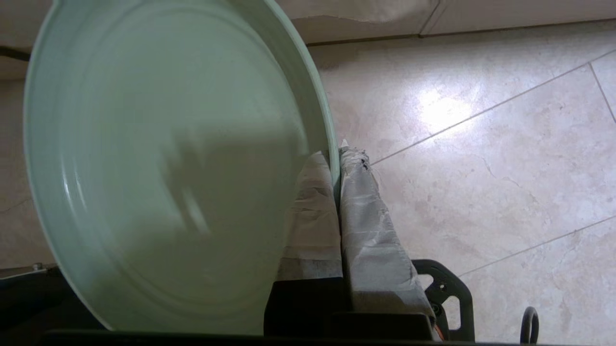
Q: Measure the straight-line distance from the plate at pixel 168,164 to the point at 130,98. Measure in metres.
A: 0.040
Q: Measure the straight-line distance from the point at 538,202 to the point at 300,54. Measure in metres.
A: 0.777
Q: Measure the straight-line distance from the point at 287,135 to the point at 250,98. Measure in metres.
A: 0.025
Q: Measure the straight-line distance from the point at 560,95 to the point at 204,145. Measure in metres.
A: 0.789
